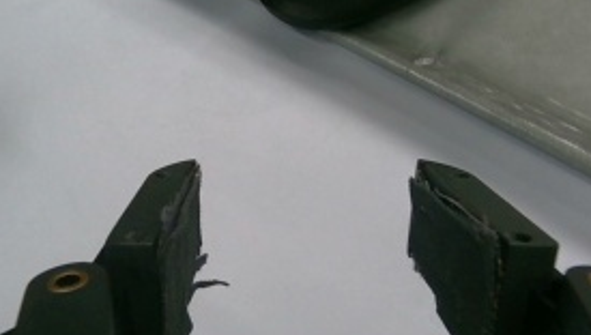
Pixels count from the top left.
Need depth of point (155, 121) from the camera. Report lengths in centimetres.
~29.2 centimetres
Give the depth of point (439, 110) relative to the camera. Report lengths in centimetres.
~28.2 centimetres
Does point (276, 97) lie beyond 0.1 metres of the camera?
yes
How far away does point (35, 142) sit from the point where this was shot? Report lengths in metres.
~0.290 metres
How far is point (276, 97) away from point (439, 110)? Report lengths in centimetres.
~9.9 centimetres
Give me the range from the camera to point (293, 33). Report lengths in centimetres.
~32.5 centimetres
